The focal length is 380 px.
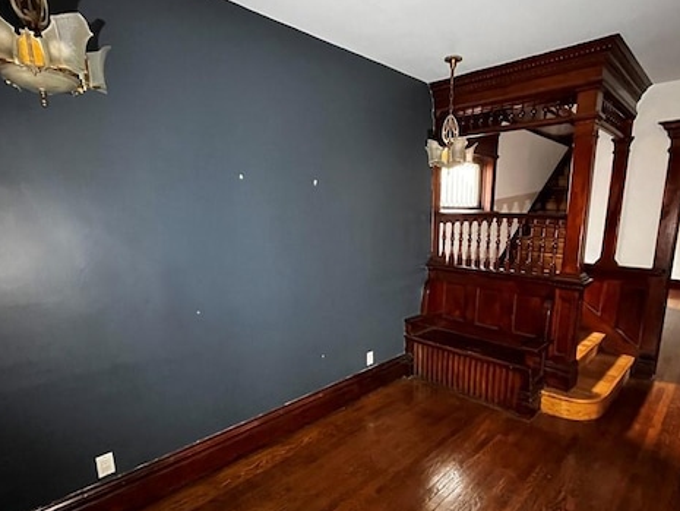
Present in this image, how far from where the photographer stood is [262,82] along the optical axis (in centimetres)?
239

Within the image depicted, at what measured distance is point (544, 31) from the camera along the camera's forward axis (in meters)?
2.34

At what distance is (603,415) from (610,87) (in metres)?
2.41

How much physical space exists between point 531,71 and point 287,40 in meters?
1.73

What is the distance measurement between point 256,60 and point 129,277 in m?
1.40

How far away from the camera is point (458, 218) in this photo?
349 centimetres

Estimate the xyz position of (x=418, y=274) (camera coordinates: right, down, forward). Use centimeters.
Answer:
(77, 19, 359)

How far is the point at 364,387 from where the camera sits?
3.11 meters

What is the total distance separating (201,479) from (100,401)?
73cm

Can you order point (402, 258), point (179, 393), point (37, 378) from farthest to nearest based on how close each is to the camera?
point (402, 258), point (179, 393), point (37, 378)

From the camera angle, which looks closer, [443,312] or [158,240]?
[158,240]

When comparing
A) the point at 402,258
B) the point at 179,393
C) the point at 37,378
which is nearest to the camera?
the point at 37,378

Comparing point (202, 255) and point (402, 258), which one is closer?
point (202, 255)

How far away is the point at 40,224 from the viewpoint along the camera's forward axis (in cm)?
175

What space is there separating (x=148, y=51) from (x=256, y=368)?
1768 mm

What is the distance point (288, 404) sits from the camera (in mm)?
2613

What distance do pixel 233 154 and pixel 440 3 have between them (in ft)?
4.55

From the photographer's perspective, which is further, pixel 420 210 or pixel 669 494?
pixel 420 210

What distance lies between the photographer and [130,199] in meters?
1.96

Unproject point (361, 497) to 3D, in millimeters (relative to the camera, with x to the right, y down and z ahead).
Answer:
(124, 1309, 1960)

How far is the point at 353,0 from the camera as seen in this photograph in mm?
2145

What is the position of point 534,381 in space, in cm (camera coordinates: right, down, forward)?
(147, 95, 266)

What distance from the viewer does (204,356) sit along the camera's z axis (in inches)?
87.3
